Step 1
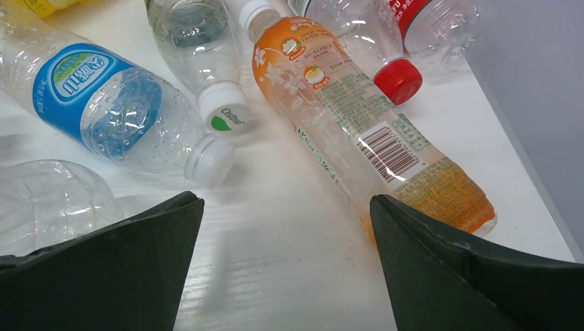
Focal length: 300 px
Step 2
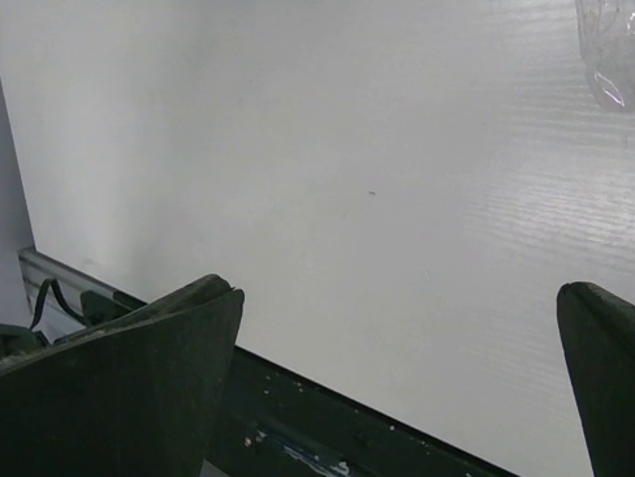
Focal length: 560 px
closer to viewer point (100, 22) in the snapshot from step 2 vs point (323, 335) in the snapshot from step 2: Point (323, 335) in the snapshot from step 2.
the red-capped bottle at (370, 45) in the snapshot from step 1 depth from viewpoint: 8.9 in.
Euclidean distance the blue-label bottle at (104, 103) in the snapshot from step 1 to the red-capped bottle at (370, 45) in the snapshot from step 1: 7.3 in.
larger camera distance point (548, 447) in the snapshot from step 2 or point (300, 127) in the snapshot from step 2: Point (300, 127) in the snapshot from step 2.
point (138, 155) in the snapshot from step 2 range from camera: 20.0 in.
